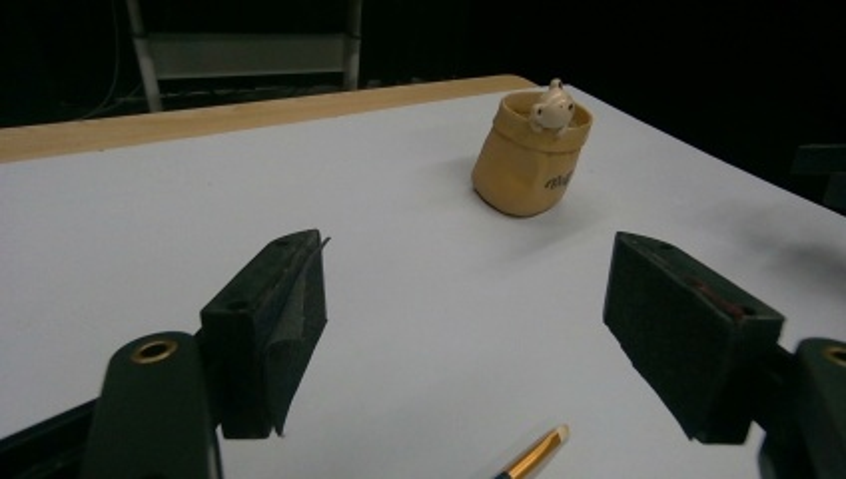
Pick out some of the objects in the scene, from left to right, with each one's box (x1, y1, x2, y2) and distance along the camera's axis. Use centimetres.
1. gray metal chair: [126, 0, 363, 112], 139.8 cm
2. tan ceramic sack pot: [473, 92, 593, 218], 32.8 cm

